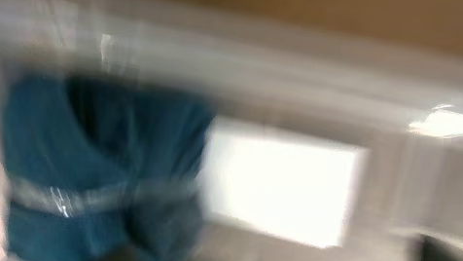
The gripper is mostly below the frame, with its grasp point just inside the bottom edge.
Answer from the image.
[request] Give me the side offset to the dark blue garment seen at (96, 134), measured from the fingertips. Reply in plain English.
[reply] Something like 9.1 centimetres left.
[request] How far is the dark blue garment in front of your fingers, counting only the direction they point? Reply in plain English.
[reply] Roughly 8.5 centimetres ahead of the tips.
